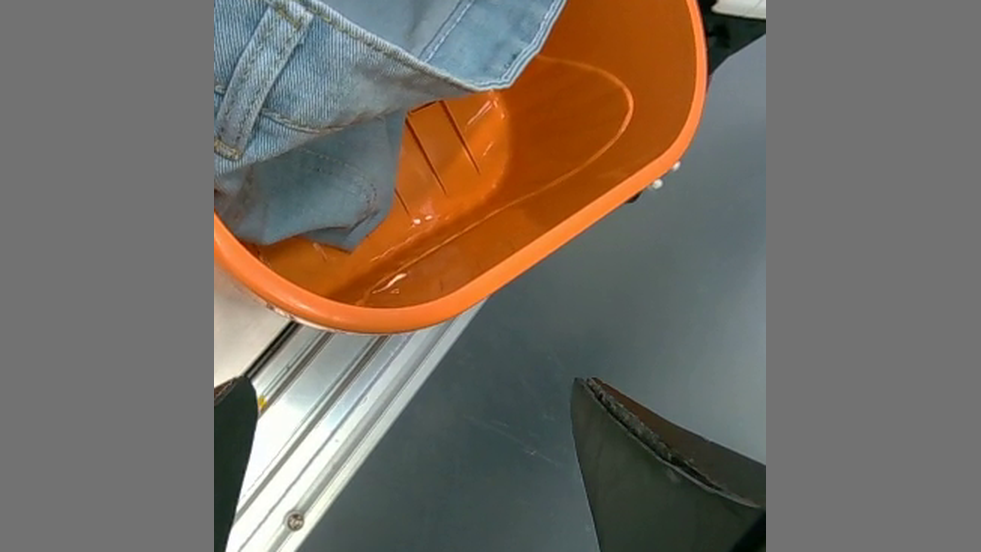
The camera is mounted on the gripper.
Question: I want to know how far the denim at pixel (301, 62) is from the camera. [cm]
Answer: 18.9 cm.

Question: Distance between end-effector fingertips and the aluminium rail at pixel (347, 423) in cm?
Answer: 23.8 cm.

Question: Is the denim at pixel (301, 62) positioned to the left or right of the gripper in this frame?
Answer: Left.

